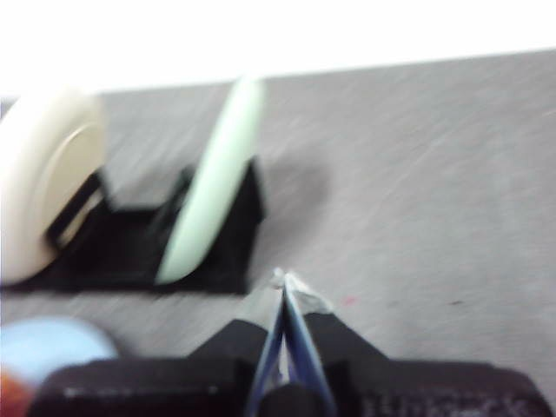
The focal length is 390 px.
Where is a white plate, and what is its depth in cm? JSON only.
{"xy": [43, 182], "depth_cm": 32.1}
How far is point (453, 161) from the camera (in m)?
0.481
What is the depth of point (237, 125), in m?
0.274
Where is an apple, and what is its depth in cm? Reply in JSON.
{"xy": [9, 393], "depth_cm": 25.0}
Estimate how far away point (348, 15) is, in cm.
68.6
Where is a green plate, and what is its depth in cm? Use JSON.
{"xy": [213, 182], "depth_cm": 26.3}
